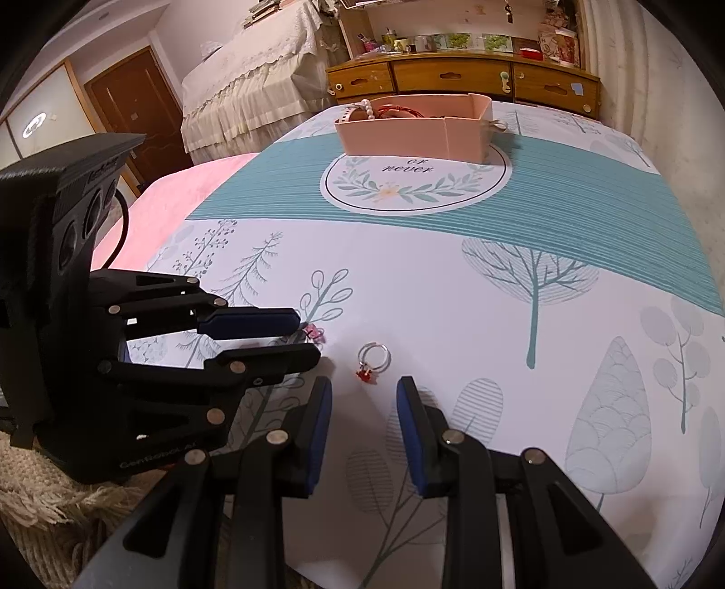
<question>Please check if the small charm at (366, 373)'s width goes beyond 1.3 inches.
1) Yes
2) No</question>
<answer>2)</answer>
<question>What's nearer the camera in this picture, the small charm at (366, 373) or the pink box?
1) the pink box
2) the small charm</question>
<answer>2)</answer>
